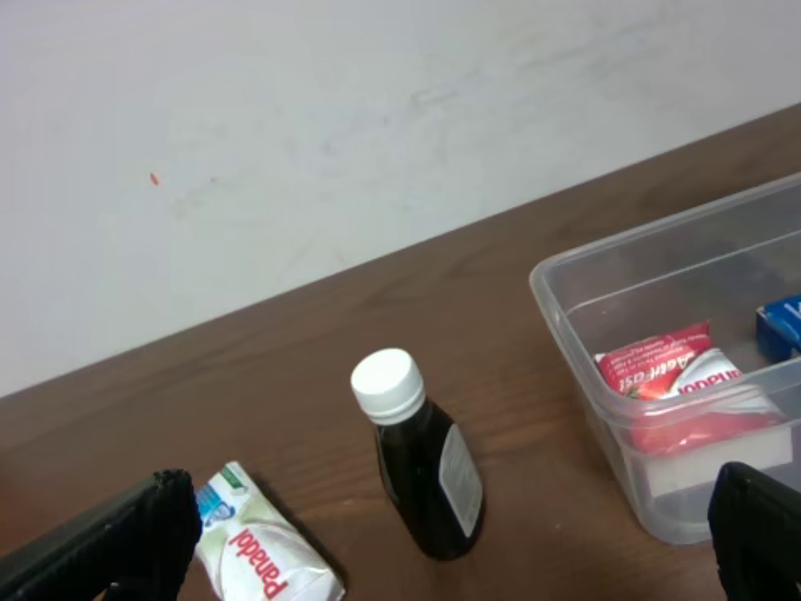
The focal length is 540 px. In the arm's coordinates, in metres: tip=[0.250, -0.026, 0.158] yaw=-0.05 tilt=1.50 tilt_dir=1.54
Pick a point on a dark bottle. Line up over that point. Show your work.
Dark bottle: pixel (428, 468)
Spot straight below the gripper: below the image
Gap right in the image: about -0.038 m
Gap up in the image: about 0.111 m
Image right, in the arm's axes = (cos(yaw), sin(yaw)) = (cos(-0.05), sin(-0.05)) = (0.999, -0.050)
Image up, in the arm's axes = (-sin(yaw), cos(yaw)) = (0.050, 0.999)
Move = gap right * image right + gap up * image up = -0.038 * (0.999, -0.050) + 0.111 * (0.050, 0.999) = (-0.032, 0.113) m
Goal = tip + move = (0.250, -0.026) + (-0.032, 0.113) = (0.218, 0.087) m
Distance to move = sqrt((-0.032)^2 + 0.113^2) = 0.117 m
Lined up to begin with (within 0.02 m)? 0.117 >= 0.02, so no
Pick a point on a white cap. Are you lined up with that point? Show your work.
White cap: pixel (387, 378)
Spot straight below the gripper: below the image
Gap right in the image: about -0.042 m
Gap up in the image: about 0.122 m
Image right, in the arm's axes = (cos(yaw), sin(yaw)) = (cos(-0.05), sin(-0.05)) = (0.999, -0.050)
Image up, in the arm's axes = (-sin(yaw), cos(yaw)) = (0.050, 0.999)
Move = gap right * image right + gap up * image up = -0.042 * (0.999, -0.050) + 0.122 * (0.050, 0.999) = (-0.036, 0.124) m
Goal = tip + move = (0.250, -0.026) + (-0.036, 0.124) = (0.214, 0.098) m
Distance to move = sqrt((-0.036)^2 + 0.124^2) = 0.129 m
Lined up (within 0.02 m)? 0.129 >= 0.02, so no
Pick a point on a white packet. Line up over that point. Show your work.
White packet: pixel (261, 560)
Spot straight below the gripper: below the image
Gap right in the image: about -0.137 m
Gap up in the image: about 0.105 m
Image right, in the arm's axes = (cos(yaw), sin(yaw)) = (cos(-0.05), sin(-0.05)) = (0.999, -0.050)
Image up, in the arm's axes = (-sin(yaw), cos(yaw)) = (0.050, 0.999)
Move = gap right * image right + gap up * image up = -0.137 * (0.999, -0.050) + 0.105 * (0.050, 0.999) = (-0.132, 0.112) m
Goal = tip + move = (0.250, -0.026) + (-0.132, 0.112) = (0.118, 0.086) m
Distance to move = sqrt((-0.132)^2 + 0.112^2) = 0.173 m
Lined up to begin with (within 0.02 m)? 0.173 >= 0.02, so no
